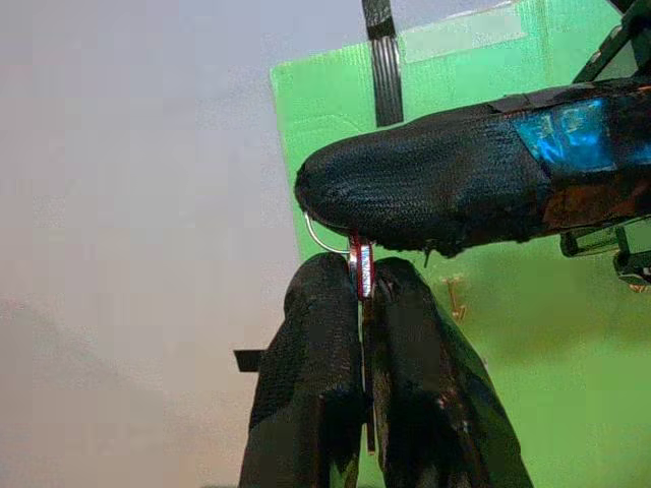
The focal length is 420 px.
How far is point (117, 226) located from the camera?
0.33m

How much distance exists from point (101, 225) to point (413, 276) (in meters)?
0.31

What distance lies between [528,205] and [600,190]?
0.01 metres

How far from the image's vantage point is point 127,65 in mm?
312

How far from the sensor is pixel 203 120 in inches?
11.91

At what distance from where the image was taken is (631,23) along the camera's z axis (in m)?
0.09

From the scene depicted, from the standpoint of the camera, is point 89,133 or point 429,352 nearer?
point 429,352

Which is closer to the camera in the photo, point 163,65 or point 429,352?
point 429,352

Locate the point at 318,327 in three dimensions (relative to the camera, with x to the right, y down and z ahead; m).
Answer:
(-0.002, 0.014, 0.070)

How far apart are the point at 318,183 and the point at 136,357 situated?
30.7 centimetres

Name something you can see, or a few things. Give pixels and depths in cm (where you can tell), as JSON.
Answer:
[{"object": "silver ring", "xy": [321, 237]}, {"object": "keys", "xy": [361, 277], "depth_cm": 8.9}]

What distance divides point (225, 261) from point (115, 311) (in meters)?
0.10

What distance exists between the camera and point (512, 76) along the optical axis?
0.26 meters

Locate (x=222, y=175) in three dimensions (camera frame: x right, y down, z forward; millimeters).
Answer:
(-78, -49, 303)

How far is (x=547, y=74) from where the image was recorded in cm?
25.2

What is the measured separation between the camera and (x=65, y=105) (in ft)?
1.07

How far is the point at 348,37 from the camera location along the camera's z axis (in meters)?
0.27

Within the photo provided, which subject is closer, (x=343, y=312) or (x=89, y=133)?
(x=343, y=312)
